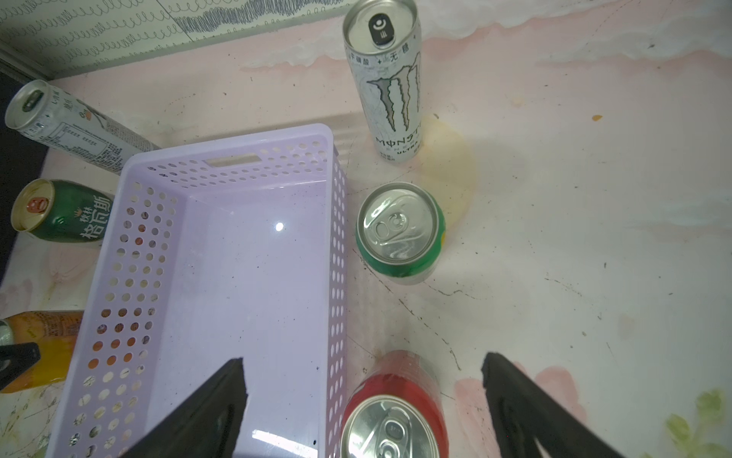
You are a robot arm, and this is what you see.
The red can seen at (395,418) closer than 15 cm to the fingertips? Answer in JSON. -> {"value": true}
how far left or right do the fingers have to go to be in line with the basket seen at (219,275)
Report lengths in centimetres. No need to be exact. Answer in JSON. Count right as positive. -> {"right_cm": -18}
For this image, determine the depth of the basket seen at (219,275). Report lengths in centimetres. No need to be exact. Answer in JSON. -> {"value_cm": 32}
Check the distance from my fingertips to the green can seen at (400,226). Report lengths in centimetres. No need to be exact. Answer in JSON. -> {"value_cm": 10}
